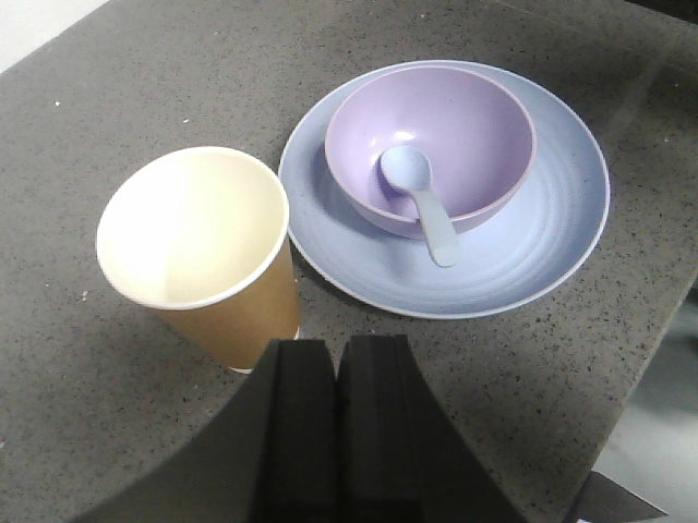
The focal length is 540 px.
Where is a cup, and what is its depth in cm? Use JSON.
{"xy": [192, 242], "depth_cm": 30.2}
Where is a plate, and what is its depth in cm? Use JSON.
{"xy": [521, 253], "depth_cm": 35.5}
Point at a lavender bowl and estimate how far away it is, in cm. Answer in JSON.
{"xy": [469, 124], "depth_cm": 39.3}
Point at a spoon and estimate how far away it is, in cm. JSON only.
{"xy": [406, 166], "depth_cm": 40.1}
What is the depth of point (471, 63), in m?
0.42
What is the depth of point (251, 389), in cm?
9.2
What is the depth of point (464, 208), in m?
0.37
